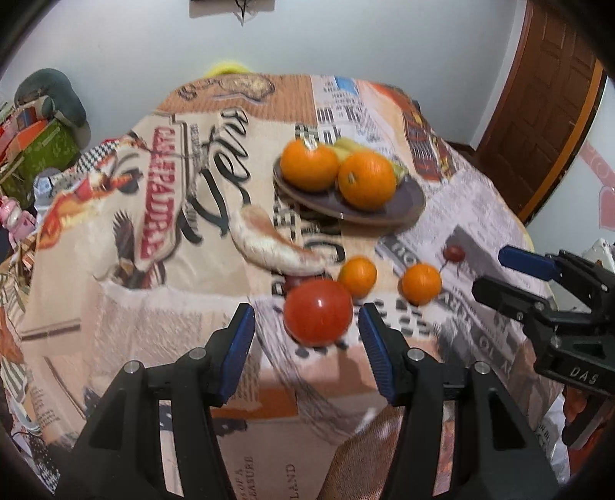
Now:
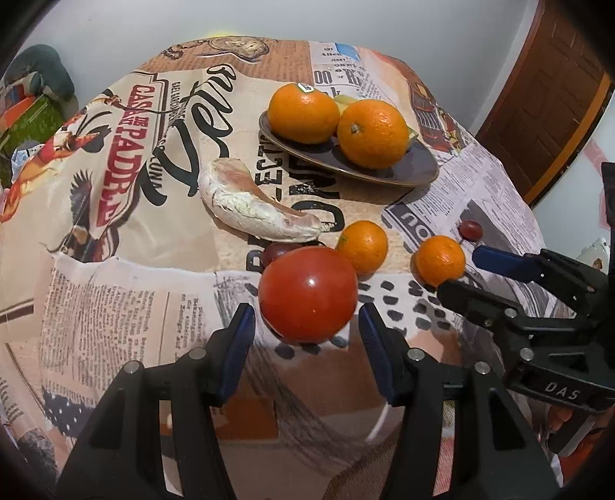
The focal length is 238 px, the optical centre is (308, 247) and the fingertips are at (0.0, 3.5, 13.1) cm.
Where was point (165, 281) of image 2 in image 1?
[209, 305]
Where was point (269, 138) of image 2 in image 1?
[283, 187]
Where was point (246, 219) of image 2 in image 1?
[271, 259]
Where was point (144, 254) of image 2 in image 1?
[189, 284]
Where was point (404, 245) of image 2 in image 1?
[393, 271]
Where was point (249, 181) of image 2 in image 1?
[270, 226]
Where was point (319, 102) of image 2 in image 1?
[322, 157]
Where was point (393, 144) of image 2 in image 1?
[382, 191]
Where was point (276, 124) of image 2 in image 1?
[288, 174]
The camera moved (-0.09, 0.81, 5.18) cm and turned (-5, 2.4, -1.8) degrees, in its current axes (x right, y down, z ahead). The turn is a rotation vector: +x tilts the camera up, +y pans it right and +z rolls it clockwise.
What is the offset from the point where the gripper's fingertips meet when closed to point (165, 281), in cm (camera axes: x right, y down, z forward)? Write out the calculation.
In image 1: (209, 305)
Lens distortion: too large to triangulate
Depth by eye ≈ 12.6 cm
Right of the camera ≈ -8.8 cm
Down from the camera ≈ 2.1 cm
Offset = (right, down, depth) - fingertips = (-8.8, 2.1, 12.6) - (0.0, 3.5, 13.1) = (-8.8, -1.4, -0.5) cm
Between the fingers? no
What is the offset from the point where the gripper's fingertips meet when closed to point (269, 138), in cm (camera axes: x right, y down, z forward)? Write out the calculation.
In image 1: (283, 187)
Lens distortion: too large to triangulate
Depth by eye ≈ 18.0 cm
Right of the camera ≈ -3.2 cm
Down from the camera ≈ -9.1 cm
Offset = (right, down, depth) - fingertips = (-3.2, -9.1, 18.0) - (0.0, 3.5, 13.1) = (-3.2, -12.6, 4.9) cm
Between the fingers? no
